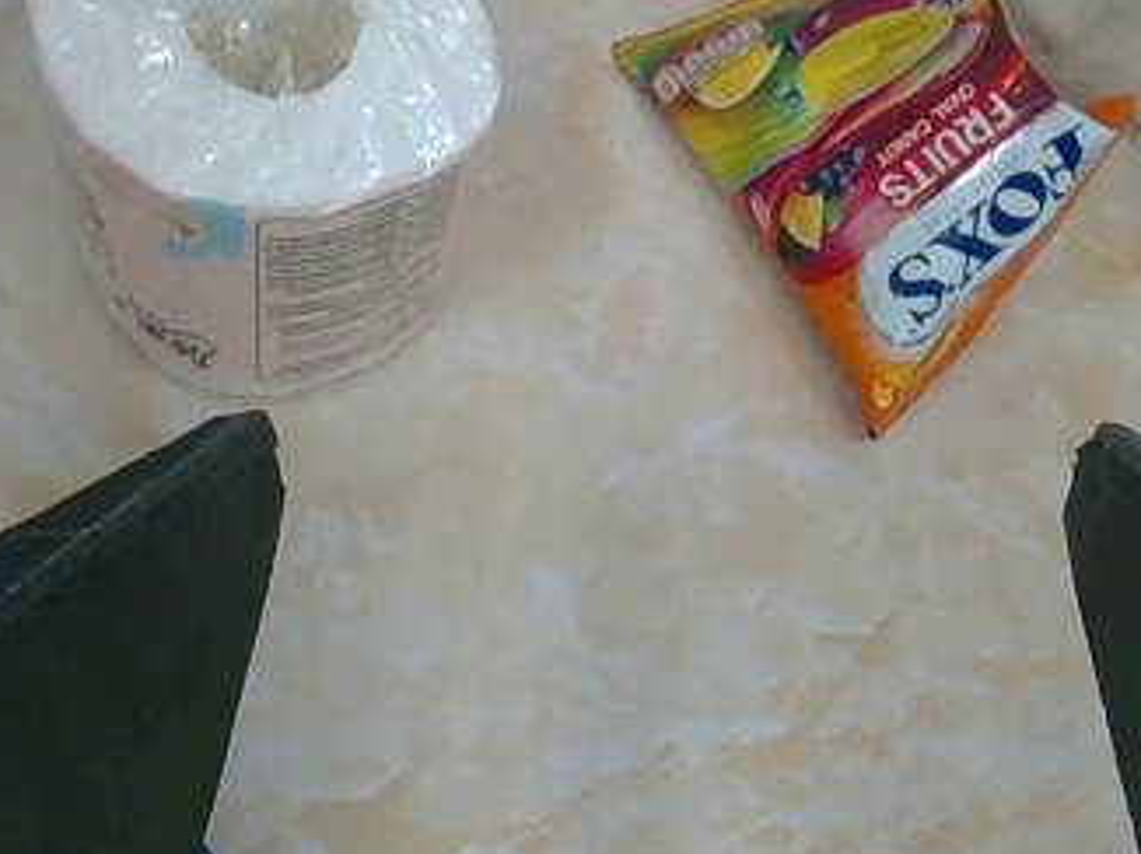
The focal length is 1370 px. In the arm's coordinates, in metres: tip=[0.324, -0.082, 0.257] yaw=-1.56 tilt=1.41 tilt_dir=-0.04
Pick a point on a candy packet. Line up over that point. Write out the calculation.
Candy packet: pixel (890, 159)
Spot straight below the gripper: (410, 814)
Error right in the image ≈ 0.119 m
Error up in the image ≈ 0.183 m
Image right, in the arm's axes = (cos(yaw), sin(yaw)) = (cos(-1.56), sin(-1.56)) = (0.011, -1.000)
Image up, in the arm's axes = (-sin(yaw), cos(yaw)) = (1.000, 0.011)
Move = error right × image right + error up × image up = 0.119 × (0.011, -1.000) + 0.183 × (1.000, 0.011) = (0.184, -0.117) m
New position = tip + move = (0.324, -0.082) + (0.184, -0.117) = (0.508, -0.199) m
Length of the move = √(0.184² + (-0.117)²) = 0.218 m
Lined up before moving (within 0.02 m)? 0.218 ≥ 0.02, so no
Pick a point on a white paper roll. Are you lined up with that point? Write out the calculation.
White paper roll: pixel (260, 106)
Spot straight below the gripper: (410, 814)
Error right in the image ≈ -0.059 m
Error up in the image ≈ 0.126 m
Image right, in the arm's axes = (cos(yaw), sin(yaw)) = (cos(-1.56), sin(-1.56)) = (0.011, -1.000)
Image up, in the arm's axes = (-sin(yaw), cos(yaw)) = (1.000, 0.011)
Move = error right × image right + error up × image up = -0.059 × (0.011, -1.000) + 0.126 × (1.000, 0.011) = (0.125, 0.060) m
New position = tip + move = (0.324, -0.082) + (0.125, 0.060) = (0.449, -0.022) m
Length of the move = √(0.125² + 0.060²) = 0.139 m
Lined up (within 0.02 m)? 0.139 ≥ 0.02, so no
